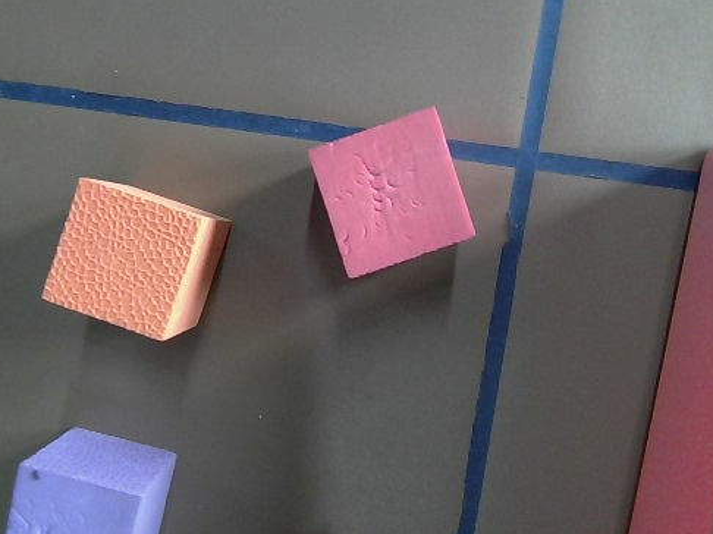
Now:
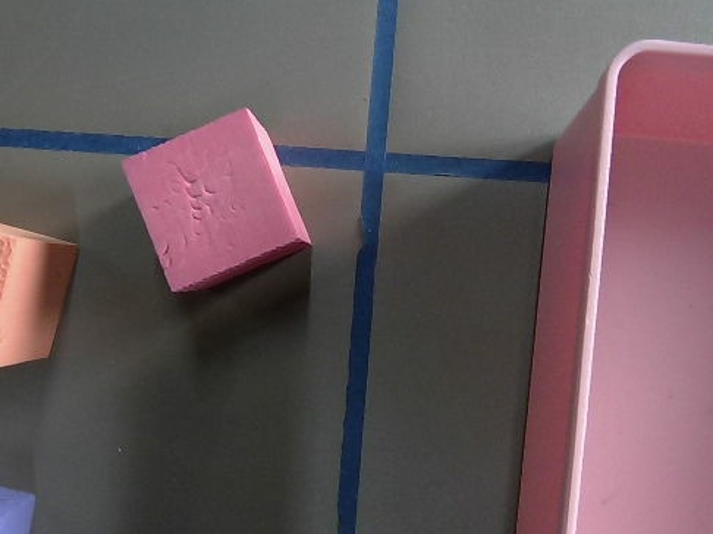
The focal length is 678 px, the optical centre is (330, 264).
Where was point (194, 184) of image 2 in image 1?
[377, 177]
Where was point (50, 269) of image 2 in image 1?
[214, 244]
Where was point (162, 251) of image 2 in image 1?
[341, 239]
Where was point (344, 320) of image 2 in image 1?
[484, 310]
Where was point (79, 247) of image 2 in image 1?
[233, 223]
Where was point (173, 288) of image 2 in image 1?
[351, 275]
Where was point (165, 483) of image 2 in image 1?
[302, 450]
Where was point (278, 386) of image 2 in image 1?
[416, 368]
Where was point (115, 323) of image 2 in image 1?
[263, 298]
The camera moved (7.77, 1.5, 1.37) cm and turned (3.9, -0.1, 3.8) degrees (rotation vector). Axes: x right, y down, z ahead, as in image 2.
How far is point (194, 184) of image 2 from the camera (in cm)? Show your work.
In image 1: (377, 177)
Lens distortion: small
With the camera's turn undone = (377, 177) rotated by (-3.9, 0.1, -3.8) degrees = (374, 221)
Disparity in x = 374 - 194 = 180 px
Pixels from centre = 374 - 330 = 44 px
Depth = (focal length * move right - pixels from centre * move ahead) / disparity = (678 * 7.77 - 44 * 1.37) / 180 = (5268.06 - 60.28) / 180 = 5207.78 / 180 = 28.9 cm
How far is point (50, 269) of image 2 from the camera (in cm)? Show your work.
In image 1: (214, 244)
Lens distortion: small
With the camera's turn undone = (214, 244) rotated by (-3.9, 0.1, -3.8) degrees = (216, 298)
Disparity in x = 216 - 50 = 166 px
Pixels from centre = 216 - 330 = -114 px
Depth = (focal length * move right - pixels from centre * move ahead) / disparity = (678 * 7.77 - (-114) * 1.37) / 166 = (5268.06 - (-156.18)) / 166 = 5424.24 / 166 = 32.7 cm
